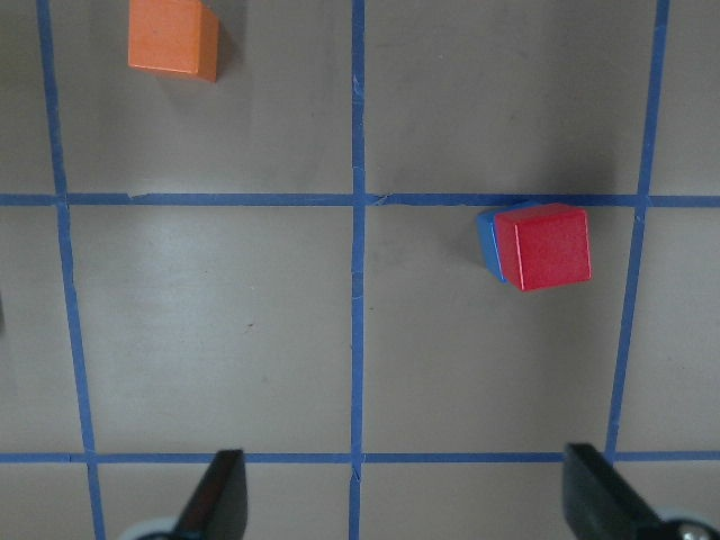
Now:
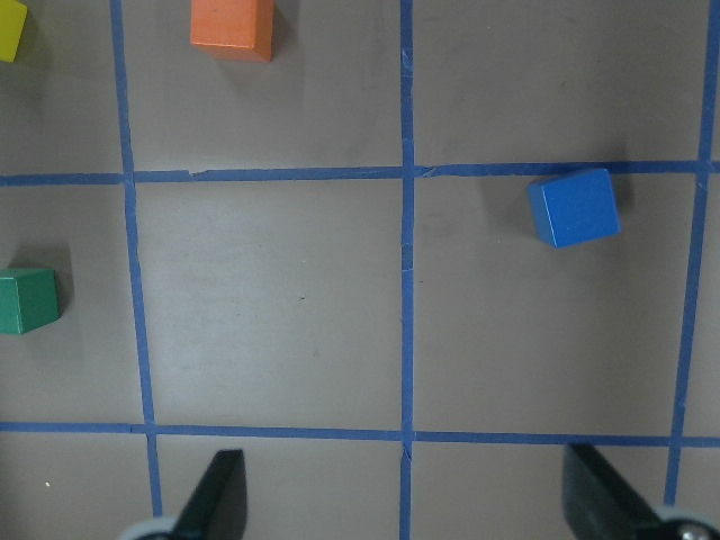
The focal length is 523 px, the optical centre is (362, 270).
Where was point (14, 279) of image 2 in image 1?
out of view
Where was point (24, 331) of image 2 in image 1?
out of view
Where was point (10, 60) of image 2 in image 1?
out of view
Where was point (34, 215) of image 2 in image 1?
out of view
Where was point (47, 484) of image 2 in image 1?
out of view
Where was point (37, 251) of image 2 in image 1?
out of view
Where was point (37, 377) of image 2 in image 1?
out of view
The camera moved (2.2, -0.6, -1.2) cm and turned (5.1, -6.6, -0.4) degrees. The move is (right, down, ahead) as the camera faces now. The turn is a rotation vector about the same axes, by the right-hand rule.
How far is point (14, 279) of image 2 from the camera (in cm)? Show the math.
Same point in image 1: out of view, so can't triangulate
Depth by eye ≈ 43.8 cm
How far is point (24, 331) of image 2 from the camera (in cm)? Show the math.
Same point in image 1: out of view, so can't triangulate
Depth by eye ≈ 44.7 cm
